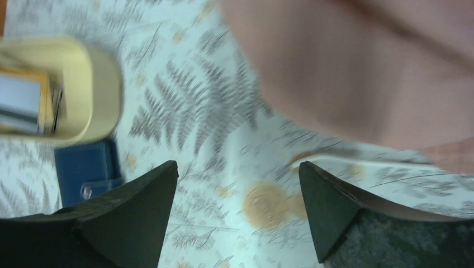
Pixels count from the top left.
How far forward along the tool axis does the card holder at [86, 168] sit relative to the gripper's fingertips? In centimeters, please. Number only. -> 5.6
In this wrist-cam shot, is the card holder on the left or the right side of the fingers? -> left
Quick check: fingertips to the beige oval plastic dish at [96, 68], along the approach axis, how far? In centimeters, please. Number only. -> 12.1
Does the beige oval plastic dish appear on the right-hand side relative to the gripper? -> No
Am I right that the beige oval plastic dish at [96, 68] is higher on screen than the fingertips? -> Yes
